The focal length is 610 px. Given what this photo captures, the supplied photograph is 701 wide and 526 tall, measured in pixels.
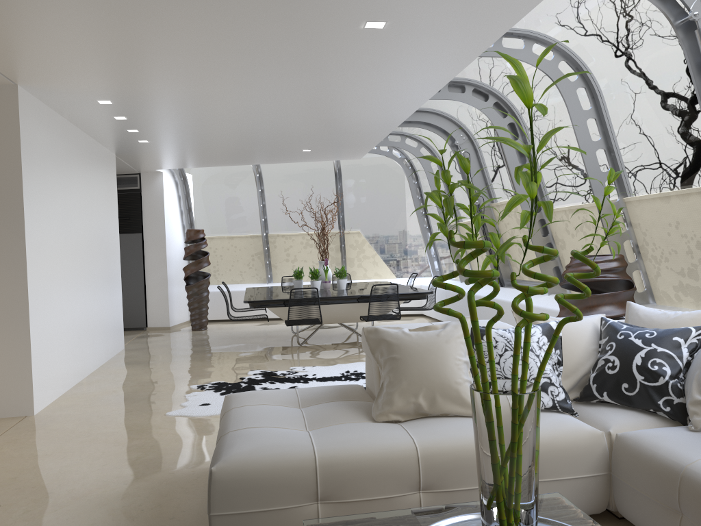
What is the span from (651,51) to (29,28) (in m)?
4.53

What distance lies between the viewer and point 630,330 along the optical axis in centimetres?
326

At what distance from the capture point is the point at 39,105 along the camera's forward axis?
19.1 ft

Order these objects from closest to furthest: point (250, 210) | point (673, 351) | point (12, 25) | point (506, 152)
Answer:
point (673, 351) → point (12, 25) → point (506, 152) → point (250, 210)

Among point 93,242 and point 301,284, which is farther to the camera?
point 301,284

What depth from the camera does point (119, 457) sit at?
13.6ft

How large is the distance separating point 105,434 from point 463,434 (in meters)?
3.10

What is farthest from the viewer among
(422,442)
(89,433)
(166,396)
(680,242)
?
(166,396)

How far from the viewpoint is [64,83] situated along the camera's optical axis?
5.30 m

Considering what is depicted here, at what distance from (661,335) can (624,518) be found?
36.4 inches

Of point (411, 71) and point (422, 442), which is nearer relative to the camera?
point (422, 442)

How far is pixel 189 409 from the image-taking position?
531 cm

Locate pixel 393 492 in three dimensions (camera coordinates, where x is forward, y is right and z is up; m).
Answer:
(2.67, 0.19, -1.01)

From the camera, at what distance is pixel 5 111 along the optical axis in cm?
528

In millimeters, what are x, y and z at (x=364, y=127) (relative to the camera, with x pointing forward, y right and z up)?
(7713, 178, 1726)

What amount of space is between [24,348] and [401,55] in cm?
409

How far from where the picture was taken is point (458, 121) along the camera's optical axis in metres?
8.44

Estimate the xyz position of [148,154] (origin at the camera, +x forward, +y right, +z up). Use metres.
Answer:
(9.15, -3.05, 1.64)

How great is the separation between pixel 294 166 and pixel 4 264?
6937mm

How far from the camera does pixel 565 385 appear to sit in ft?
10.9

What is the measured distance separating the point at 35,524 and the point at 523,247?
6.45 meters

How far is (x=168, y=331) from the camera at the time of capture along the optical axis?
35.8ft
